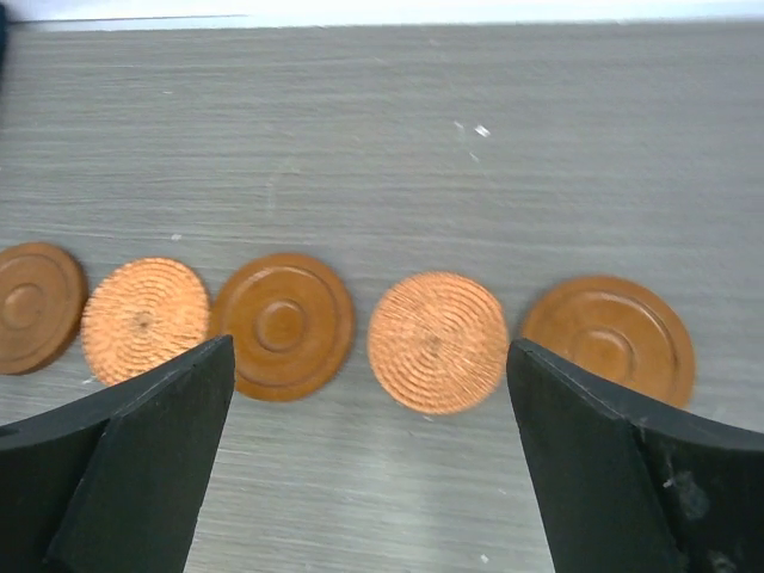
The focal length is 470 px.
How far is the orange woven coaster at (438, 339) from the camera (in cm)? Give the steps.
Actual size ≈ 9.8 cm
Edge pixels: (438, 272), (438, 413)
Size in the image = 413 - 272 = 141 px
Depth = focal length × actual size / size in the image = 470 × 9.8 / 141 = 32.7 cm
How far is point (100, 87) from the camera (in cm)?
43.5
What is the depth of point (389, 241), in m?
0.354
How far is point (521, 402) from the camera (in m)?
0.134
